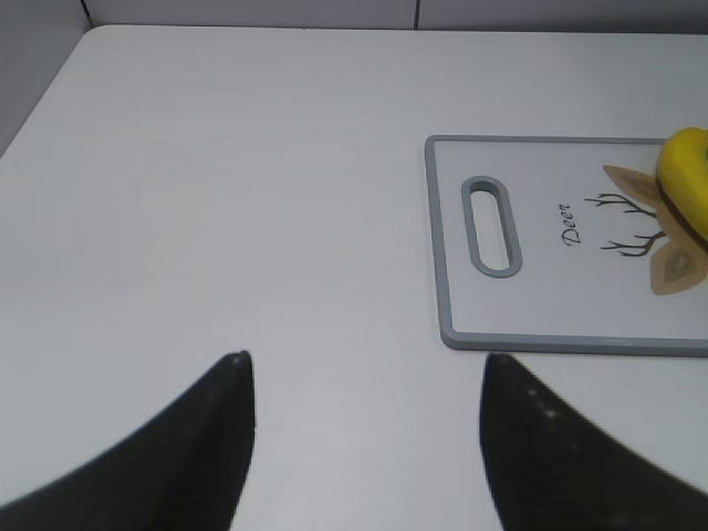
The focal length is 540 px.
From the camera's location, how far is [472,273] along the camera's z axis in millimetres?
414

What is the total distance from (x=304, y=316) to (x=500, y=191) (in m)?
0.204

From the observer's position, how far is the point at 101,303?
0.401 meters

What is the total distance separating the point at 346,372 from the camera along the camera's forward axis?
0.368 metres

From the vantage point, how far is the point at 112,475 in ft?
0.237

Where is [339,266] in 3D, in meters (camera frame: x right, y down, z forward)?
(-0.014, 0.014, 0.426)

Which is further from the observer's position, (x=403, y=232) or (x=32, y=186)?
(x=32, y=186)

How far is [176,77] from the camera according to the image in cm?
58.8

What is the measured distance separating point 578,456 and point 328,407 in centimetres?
28.7

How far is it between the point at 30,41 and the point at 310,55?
0.281 metres

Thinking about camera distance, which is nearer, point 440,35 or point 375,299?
point 375,299

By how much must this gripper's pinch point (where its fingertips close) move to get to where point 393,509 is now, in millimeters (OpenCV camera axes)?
(18, 117, 193)

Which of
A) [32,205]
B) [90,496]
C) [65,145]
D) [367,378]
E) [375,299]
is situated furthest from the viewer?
[65,145]

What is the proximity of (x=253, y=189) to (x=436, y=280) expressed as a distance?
18.2 cm

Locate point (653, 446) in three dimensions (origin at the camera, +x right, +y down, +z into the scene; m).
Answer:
(0.183, 0.122, 0.339)

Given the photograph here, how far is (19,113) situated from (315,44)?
0.316m

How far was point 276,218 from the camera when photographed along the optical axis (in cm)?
45.7

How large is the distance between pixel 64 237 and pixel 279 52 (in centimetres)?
31.7

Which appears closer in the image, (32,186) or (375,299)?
(375,299)

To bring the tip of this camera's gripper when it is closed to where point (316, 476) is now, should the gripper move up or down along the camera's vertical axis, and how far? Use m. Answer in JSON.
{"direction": "down", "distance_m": 0.103}

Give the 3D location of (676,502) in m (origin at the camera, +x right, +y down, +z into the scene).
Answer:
(0.039, 0.031, 0.067)

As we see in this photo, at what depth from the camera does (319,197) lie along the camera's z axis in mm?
474

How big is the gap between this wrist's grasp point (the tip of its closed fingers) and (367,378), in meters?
0.251

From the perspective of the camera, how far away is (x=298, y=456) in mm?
332

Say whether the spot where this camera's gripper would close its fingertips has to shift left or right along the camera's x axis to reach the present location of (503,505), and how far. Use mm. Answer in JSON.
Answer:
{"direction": "right", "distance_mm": 26}

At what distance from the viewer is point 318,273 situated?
421 millimetres

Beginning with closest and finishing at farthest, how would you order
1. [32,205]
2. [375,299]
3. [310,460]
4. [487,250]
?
[310,460] < [375,299] < [487,250] < [32,205]
